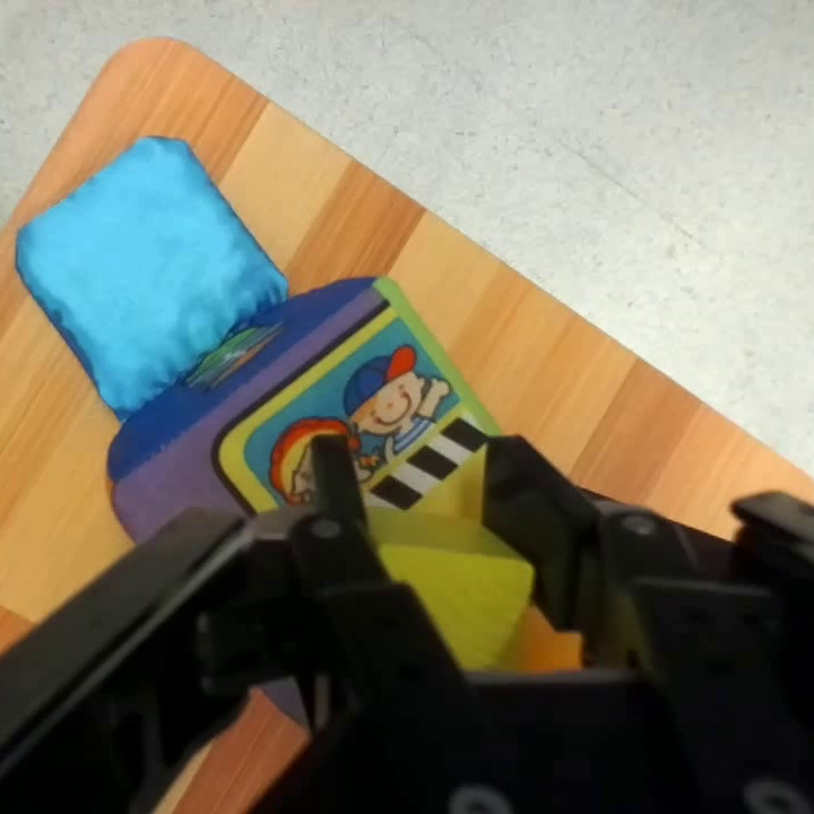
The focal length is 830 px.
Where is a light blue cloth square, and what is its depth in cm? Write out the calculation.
Location: (147, 273)
Endpoints: (60, 331), (230, 207)
Span in the image = √((230 - 60)² + (331 - 207)²) = 210 px
True span ≈ 6.5 cm
Depth = focal length × true span / span in the image = 830 × 6.5 / 210 = 25.7 cm
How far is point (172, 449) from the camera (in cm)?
19.5
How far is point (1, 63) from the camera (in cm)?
76.4
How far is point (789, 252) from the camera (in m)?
0.929
